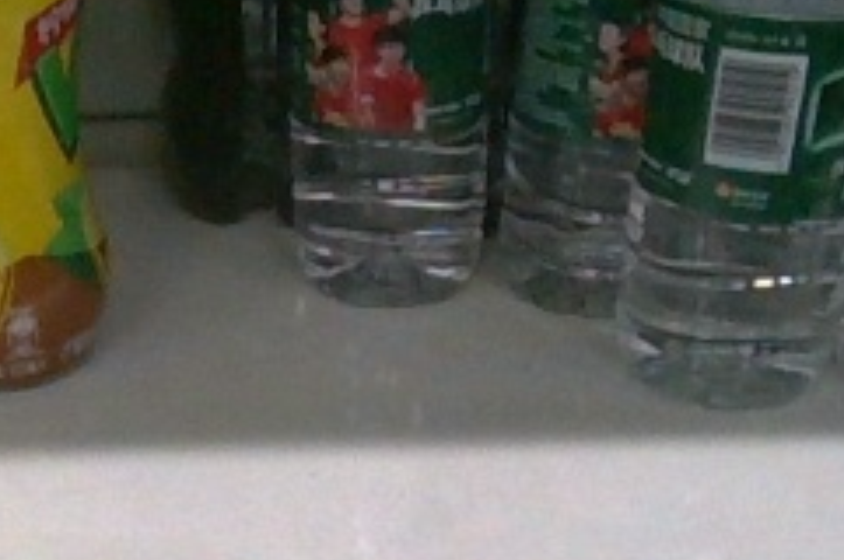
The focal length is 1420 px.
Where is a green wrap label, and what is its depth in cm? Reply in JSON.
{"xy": [765, 120], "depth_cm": 36.3}
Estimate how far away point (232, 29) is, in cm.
47.7
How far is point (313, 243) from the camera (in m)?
0.47
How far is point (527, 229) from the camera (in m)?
0.47
